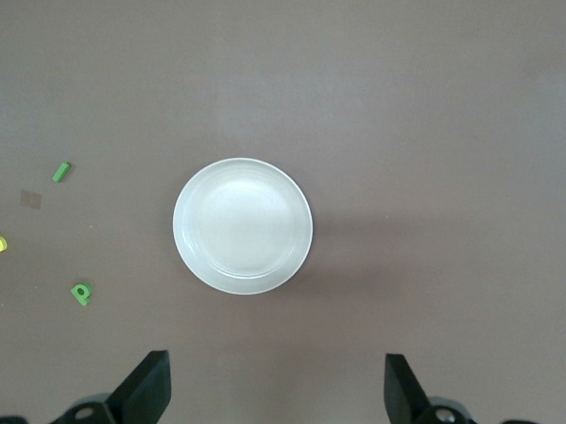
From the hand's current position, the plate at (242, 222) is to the left.
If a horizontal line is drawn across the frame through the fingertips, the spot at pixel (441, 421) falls below it.
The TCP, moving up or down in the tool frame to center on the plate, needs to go 2.4 centimeters up.
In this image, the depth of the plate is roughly 53.8 centimeters.
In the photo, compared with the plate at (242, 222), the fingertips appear lower.
